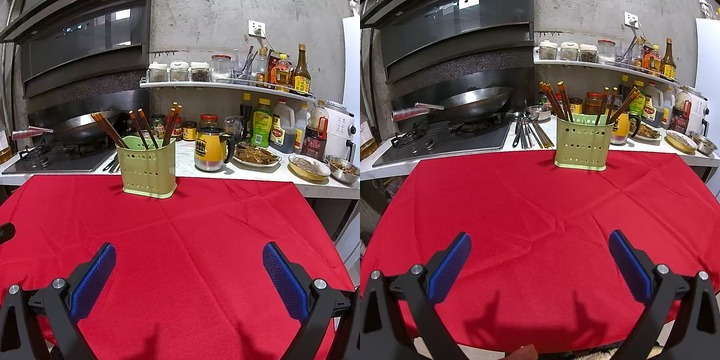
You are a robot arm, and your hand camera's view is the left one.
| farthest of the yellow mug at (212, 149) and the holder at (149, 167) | The yellow mug. |
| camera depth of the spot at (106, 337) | 168mm. |
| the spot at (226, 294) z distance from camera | 235mm. |
